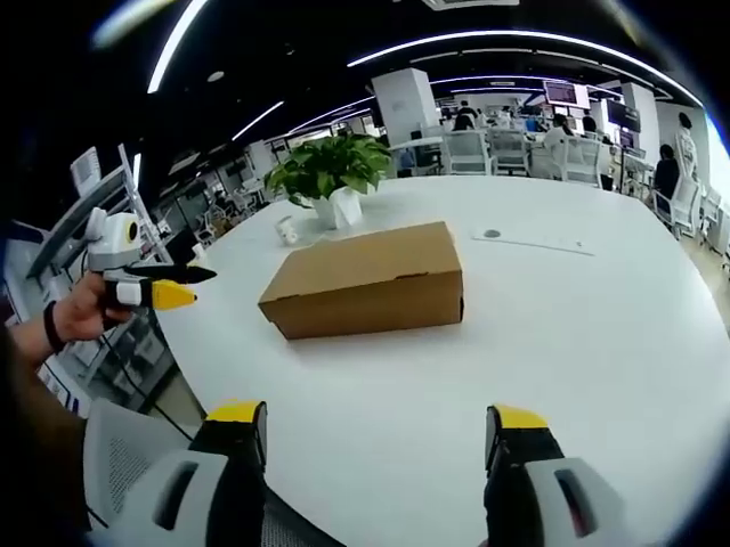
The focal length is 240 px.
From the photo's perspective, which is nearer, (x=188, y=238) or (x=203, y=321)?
(x=203, y=321)

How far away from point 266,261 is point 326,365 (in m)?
0.51

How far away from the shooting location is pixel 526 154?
7.054 ft

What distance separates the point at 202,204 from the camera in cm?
469.0

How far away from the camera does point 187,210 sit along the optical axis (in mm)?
4425

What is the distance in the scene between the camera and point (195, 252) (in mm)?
1152

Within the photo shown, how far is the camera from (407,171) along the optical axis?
400.2 cm

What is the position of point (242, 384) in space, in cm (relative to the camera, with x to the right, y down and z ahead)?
(-21.9, 15.1, 33.4)

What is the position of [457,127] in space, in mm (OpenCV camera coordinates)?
(933, -1877, 2116)

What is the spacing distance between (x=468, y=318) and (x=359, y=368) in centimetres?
16.8

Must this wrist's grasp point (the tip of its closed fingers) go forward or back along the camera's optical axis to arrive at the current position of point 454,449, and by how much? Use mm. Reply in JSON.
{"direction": "forward", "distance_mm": 68}

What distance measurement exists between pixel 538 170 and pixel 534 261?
2717 millimetres

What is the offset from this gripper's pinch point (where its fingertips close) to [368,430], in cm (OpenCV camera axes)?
(-1.8, 9.8, 11.1)

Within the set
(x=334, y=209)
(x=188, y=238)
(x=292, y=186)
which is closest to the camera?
(x=292, y=186)

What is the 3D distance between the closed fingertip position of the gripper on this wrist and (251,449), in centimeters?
8.4

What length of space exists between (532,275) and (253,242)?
1026 mm

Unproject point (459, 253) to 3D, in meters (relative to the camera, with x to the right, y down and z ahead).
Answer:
(0.170, -0.081, 0.463)

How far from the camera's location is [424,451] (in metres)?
0.20

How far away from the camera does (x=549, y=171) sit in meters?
1.87

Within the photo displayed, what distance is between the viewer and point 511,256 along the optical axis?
0.41 metres

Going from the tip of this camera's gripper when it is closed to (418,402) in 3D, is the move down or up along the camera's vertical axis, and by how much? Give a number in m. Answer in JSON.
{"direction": "down", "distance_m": 0.070}

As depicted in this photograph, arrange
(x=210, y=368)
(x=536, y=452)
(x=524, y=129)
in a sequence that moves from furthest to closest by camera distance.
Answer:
1. (x=524, y=129)
2. (x=210, y=368)
3. (x=536, y=452)

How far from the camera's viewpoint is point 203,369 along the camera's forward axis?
38.3cm

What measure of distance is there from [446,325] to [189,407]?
181.6 centimetres

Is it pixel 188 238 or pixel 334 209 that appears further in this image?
pixel 188 238

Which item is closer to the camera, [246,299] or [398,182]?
[246,299]

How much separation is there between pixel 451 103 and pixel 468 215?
21.887 ft
